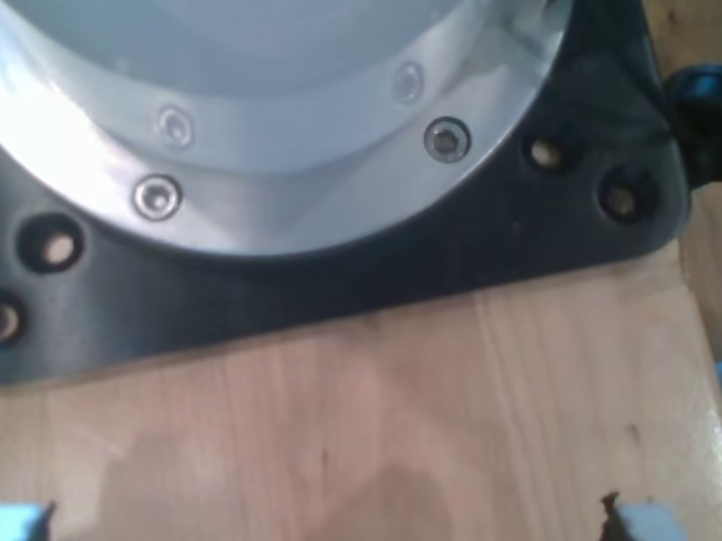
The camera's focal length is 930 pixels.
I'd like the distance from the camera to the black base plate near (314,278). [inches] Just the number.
6.5
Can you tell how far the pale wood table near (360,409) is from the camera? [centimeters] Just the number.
17.9
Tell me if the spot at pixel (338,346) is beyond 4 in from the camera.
yes
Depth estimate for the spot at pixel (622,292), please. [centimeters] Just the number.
18.5
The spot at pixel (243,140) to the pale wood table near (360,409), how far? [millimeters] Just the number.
75
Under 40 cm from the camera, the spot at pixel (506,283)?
yes
